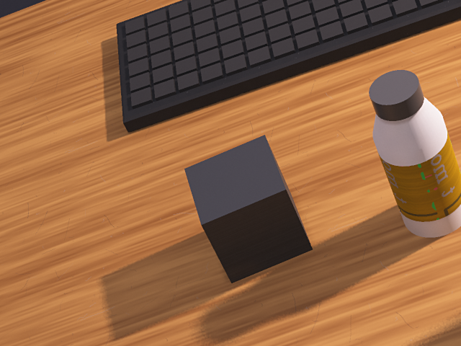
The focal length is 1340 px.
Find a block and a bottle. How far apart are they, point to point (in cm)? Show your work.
Block: pixel (247, 209), depth ≈ 83.5 cm
Bottle: pixel (416, 155), depth ≈ 79.3 cm
Offset in the image plane ≈ 10.5 cm
Depth offset = 83.5 - 79.3 = 4.2 cm
Straight-line distance = sqrt(offset in the image plane^2 + depth offset^2) = sqrt(10.5^2 + 4.2^2) = 11.3 cm
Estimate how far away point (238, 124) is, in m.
0.984
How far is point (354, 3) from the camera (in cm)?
101.0
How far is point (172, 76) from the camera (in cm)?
102.4
